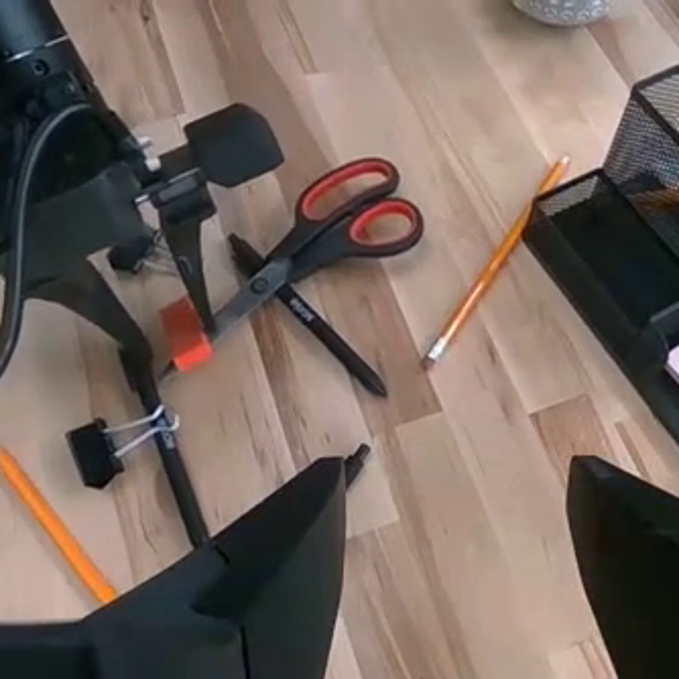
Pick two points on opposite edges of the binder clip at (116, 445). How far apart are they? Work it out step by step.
True size ≈ 5.4 cm
Edge pixels: (77, 463), (177, 419)
Size in the image = sqrt((177 - 77)^2 + (463 - 419)^2) = 109 px
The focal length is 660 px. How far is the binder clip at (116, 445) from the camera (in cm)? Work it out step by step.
Depth = focal length * true size / size in the image = 660 * 5.4 / 109 = 32.7 cm
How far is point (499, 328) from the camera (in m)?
0.39
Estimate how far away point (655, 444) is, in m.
0.36
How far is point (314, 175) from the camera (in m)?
0.44
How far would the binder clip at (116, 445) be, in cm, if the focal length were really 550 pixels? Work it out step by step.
Depth = focal length * true size / size in the image = 550 * 5.4 / 109 = 27.2 cm
